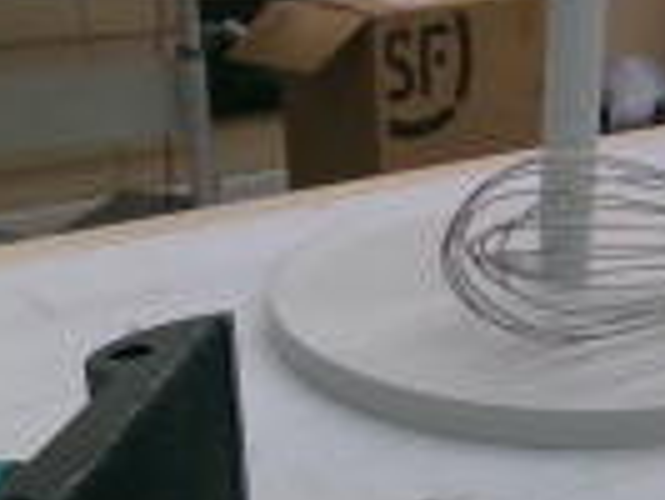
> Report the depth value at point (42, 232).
I'd estimate 97.8 in.
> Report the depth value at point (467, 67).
I'd estimate 78.7 in.
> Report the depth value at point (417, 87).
I'd estimate 76.4 in.
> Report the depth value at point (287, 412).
I'd estimate 12.8 in.
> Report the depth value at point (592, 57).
I'd estimate 13.9 in.
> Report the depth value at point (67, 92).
I'd estimate 81.0 in.
